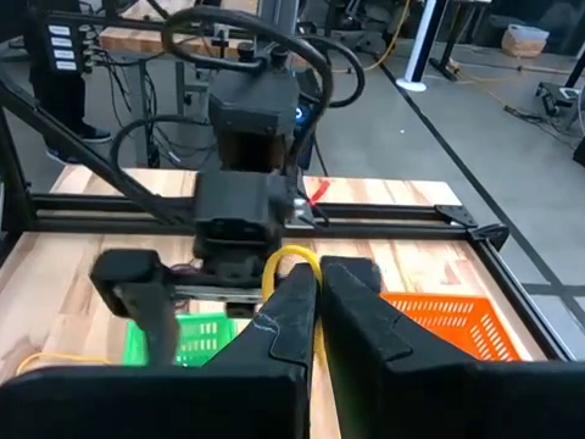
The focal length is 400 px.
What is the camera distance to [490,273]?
64.2cm

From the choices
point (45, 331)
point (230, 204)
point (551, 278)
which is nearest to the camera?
point (230, 204)

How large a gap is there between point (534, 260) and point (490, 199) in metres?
0.52

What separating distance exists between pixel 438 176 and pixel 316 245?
84.43 inches

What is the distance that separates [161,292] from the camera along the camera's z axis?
24.5 centimetres

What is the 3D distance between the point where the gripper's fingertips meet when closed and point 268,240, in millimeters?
144

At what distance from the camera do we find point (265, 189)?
0.744 ft

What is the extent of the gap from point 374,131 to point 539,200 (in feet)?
3.88

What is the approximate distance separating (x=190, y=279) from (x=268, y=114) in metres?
0.12

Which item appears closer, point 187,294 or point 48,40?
point 187,294

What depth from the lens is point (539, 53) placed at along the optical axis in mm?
4879

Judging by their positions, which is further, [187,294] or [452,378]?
[187,294]

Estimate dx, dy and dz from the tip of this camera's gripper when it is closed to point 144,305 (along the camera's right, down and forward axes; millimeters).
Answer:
(-100, 35, 133)

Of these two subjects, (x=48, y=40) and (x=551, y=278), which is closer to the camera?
(x=48, y=40)

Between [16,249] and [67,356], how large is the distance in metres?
0.21

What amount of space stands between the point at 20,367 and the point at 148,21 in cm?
139.5

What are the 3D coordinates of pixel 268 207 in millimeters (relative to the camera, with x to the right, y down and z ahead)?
(-14, -7, 227)

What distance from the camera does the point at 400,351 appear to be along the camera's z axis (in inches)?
2.46

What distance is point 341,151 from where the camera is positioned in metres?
2.66

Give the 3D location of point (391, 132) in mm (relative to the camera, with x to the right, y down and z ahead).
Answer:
(746, -658, 3000)

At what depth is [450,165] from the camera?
2704 millimetres

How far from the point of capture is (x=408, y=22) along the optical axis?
14.420 ft

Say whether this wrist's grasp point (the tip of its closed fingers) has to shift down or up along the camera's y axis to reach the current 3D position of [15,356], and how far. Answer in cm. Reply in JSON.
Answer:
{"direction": "down", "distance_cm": 13.4}

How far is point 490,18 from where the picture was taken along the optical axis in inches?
188.43

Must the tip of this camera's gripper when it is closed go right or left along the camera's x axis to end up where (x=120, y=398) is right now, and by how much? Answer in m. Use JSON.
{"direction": "left", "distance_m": 0.023}

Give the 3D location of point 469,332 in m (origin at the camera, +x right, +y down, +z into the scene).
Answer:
(0.236, 0.150, 0.531)

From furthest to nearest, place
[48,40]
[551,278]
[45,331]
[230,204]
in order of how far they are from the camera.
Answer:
[551,278] > [48,40] > [45,331] > [230,204]
